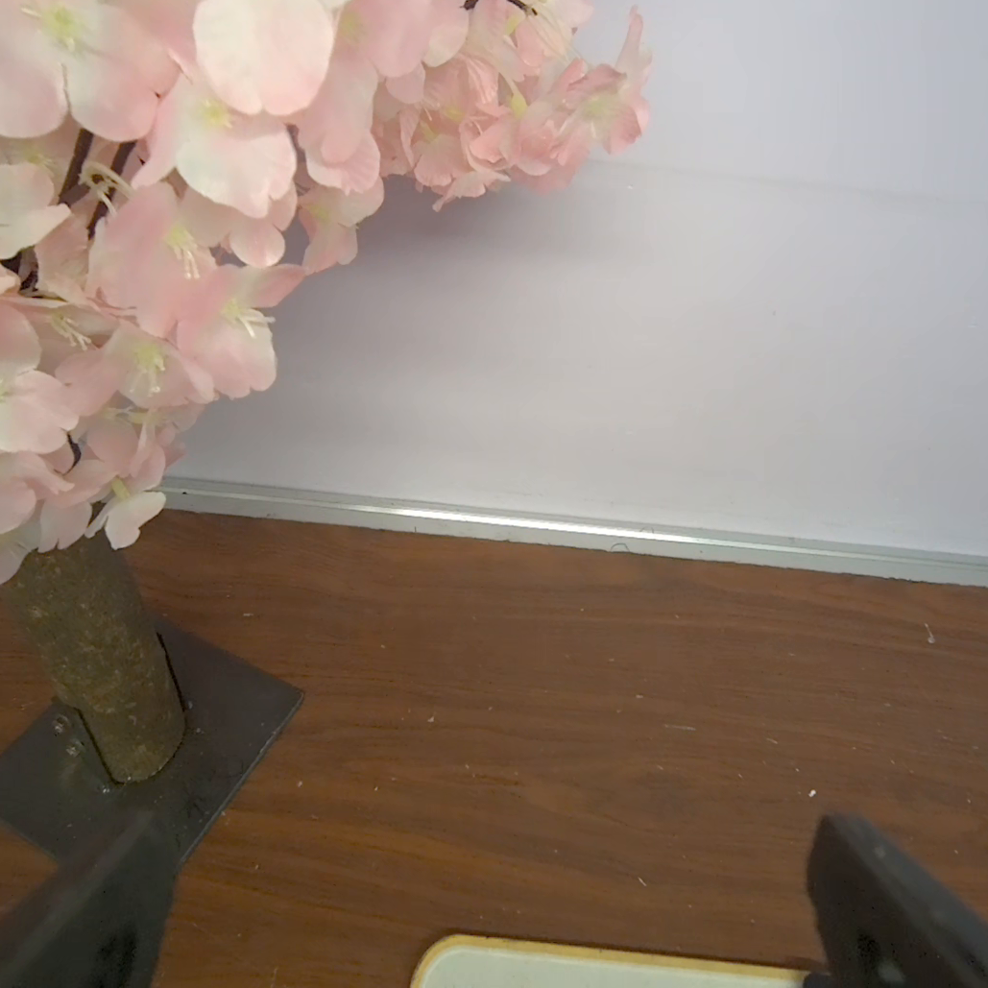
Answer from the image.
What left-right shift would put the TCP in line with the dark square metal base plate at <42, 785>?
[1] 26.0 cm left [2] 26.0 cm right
1
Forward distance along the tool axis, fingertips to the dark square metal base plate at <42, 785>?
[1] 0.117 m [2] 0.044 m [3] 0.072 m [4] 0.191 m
4
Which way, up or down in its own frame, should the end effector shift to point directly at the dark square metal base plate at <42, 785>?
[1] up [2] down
2
